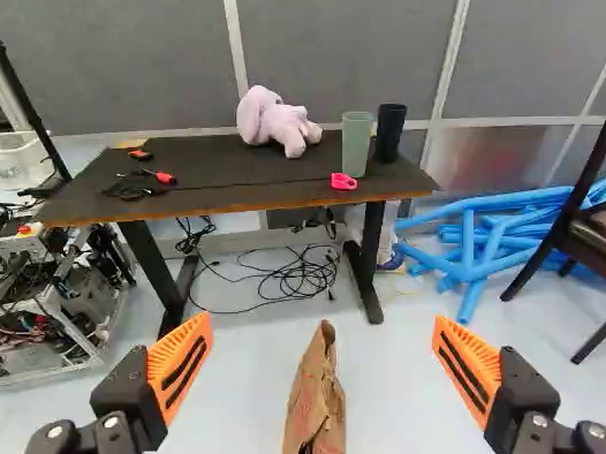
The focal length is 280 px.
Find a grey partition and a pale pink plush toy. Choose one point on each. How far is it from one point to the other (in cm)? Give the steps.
Grey partition: at (347, 44), depth ≈ 105.5 cm
Pale pink plush toy: at (277, 123), depth ≈ 96.0 cm
Difference in the image plane ≈ 44.2 cm
Depth difference = 105.5 - 96.0 = 9.5 cm
Straight-line distance = √(difference in the image plane² + depth difference²) = √(44.2² + 9.5²) = 45.2 cm
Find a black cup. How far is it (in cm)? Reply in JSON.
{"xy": [388, 133], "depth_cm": 88.6}
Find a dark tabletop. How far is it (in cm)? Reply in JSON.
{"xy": [210, 160], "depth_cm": 95.5}
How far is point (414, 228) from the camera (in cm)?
171.9
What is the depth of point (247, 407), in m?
0.959
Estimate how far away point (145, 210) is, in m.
0.708
